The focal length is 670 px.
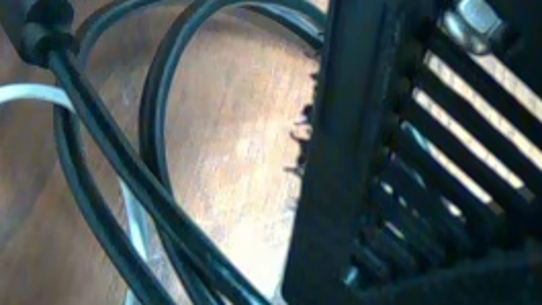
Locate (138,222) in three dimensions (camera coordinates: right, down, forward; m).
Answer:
(-0.031, 0.017, 0.169)

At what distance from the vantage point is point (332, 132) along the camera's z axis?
0.085m

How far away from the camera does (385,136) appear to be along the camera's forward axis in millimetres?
80

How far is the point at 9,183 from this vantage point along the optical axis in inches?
6.69

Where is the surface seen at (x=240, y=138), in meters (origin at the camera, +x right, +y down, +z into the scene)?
(-0.008, -0.004, 0.193)

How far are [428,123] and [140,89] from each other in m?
0.125

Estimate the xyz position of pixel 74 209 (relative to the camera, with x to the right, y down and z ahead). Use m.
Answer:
(-0.047, 0.014, 0.172)

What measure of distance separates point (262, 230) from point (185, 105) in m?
0.040

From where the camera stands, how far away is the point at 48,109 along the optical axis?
0.178 meters

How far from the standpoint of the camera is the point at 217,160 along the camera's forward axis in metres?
0.188

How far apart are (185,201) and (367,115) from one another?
0.109 m

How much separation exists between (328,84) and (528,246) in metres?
0.031

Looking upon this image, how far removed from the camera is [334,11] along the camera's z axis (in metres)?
0.075

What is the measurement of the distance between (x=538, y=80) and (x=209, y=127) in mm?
136

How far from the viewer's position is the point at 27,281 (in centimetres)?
16.4

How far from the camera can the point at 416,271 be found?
0.309ft

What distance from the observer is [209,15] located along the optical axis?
191 mm
